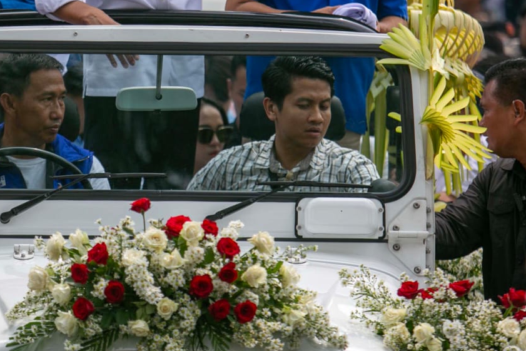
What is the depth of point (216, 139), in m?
9.77
